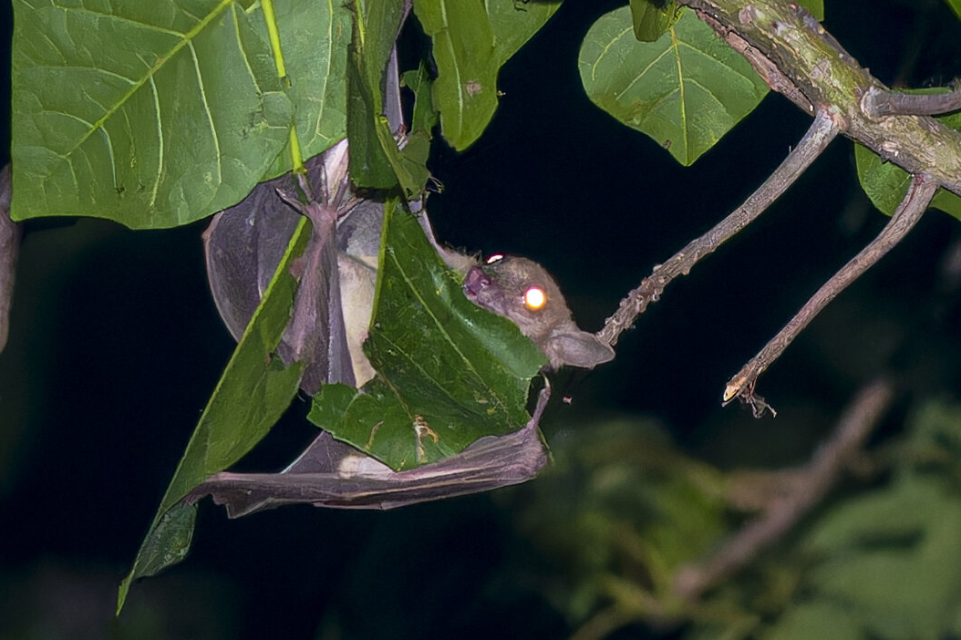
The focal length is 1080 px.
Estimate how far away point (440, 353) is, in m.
0.349
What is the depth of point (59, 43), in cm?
29.1
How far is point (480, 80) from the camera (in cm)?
32.6
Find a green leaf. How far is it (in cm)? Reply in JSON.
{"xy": [229, 418], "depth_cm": 31.5}
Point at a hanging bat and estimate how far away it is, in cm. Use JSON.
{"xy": [347, 327], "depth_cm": 39.7}
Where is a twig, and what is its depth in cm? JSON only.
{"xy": [724, 227], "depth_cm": 31.1}
